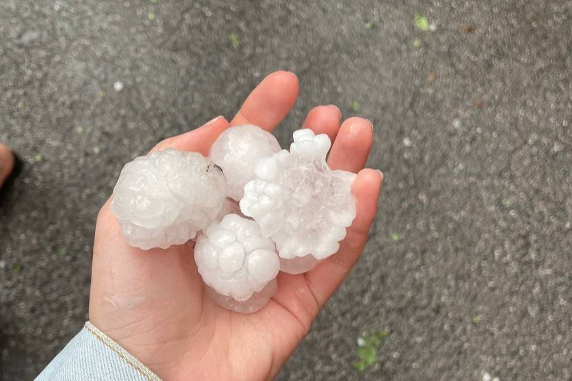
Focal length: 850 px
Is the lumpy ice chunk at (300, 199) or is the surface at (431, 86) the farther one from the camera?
The surface at (431, 86) is deeper.
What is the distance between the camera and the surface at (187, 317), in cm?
I'd say 29 centimetres.
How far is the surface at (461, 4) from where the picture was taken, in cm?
Estimated at 41 centimetres.
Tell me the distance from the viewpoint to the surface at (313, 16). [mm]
Maybe 413 millimetres.
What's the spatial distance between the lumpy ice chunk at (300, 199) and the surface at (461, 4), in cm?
Just about 18 centimetres.
